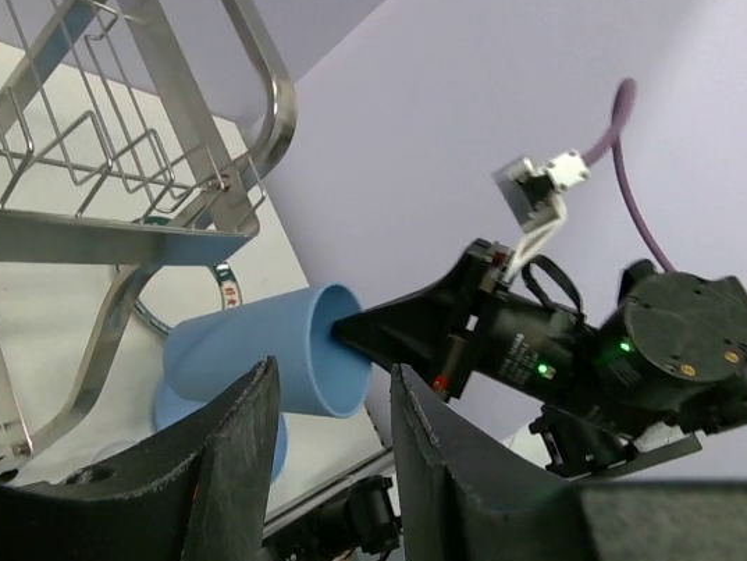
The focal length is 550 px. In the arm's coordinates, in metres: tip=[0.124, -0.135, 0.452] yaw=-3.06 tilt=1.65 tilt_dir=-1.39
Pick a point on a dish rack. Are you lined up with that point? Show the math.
Dish rack: pixel (205, 178)
Going straight down, the gripper lands: left of the picture
Error right in the picture: about -0.020 m (measured parallel to the ground, though from here the point appears right of the landing spot)
Error up in the picture: about 0.185 m
Picture right, in the arm's axes = (cos(yaw), sin(yaw)) = (cos(-3.06), sin(-3.06)) = (-0.997, -0.082)
Picture up, in the arm's axes = (-sin(yaw), cos(yaw)) = (0.082, -0.997)
Move = error right * picture right + error up * picture up = -0.020 * (-0.997, -0.082) + 0.185 * (0.082, -0.997) = (0.035, -0.183) m
Goal = tip + move = (0.124, -0.135) + (0.035, -0.183) = (0.159, -0.318) m
Length of the move = sqrt(0.035^2 + (-0.183)^2) = 0.186 m
Lined up (within 0.02 m)? 0.186 >= 0.02, so no
